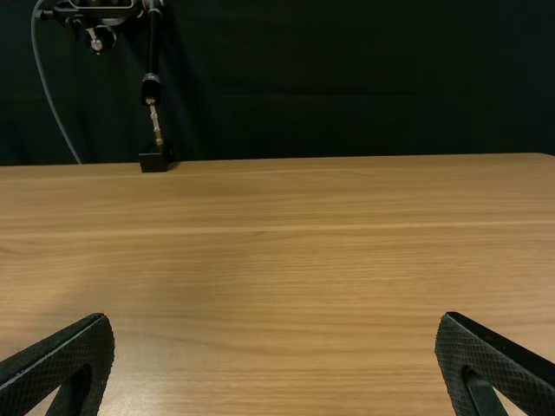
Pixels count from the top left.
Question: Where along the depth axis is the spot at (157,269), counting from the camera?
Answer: 36.1 cm

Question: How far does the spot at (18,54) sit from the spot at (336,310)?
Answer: 75.6 cm

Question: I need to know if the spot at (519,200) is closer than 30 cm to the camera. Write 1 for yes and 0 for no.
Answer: 0

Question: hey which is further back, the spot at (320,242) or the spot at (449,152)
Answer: The spot at (449,152)

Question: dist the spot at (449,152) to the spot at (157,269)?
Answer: 62.9 cm

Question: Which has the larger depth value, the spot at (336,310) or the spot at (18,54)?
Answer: The spot at (18,54)

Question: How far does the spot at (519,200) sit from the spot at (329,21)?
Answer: 43.0 cm

